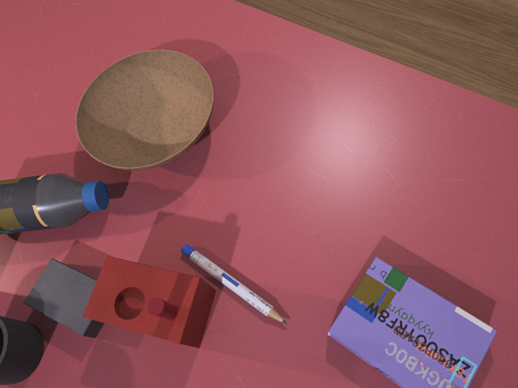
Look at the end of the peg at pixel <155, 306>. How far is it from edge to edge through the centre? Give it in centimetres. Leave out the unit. 1.2
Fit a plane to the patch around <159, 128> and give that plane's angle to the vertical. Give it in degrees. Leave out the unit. 90
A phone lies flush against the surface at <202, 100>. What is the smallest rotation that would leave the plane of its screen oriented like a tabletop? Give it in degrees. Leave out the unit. 45
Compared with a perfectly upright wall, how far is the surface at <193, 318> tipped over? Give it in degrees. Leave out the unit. 0
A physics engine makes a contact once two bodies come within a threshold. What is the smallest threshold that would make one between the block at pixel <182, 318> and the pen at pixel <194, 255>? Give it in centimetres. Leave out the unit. 0.8
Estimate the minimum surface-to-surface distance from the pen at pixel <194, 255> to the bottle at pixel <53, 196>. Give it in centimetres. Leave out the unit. 9.1
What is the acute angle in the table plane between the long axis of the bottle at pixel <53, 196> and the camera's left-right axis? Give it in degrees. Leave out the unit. 3
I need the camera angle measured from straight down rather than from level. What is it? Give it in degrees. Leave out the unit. 25
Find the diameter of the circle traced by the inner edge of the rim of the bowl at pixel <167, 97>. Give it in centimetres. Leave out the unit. 15.0
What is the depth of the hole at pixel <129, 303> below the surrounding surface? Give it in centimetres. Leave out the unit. 0.9
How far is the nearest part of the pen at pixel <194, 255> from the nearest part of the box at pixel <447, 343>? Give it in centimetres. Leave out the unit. 3.6
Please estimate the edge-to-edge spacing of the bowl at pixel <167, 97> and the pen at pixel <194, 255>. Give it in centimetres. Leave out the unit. 8.3
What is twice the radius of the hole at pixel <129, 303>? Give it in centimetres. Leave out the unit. 2.7
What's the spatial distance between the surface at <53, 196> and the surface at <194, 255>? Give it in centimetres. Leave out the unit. 14.8
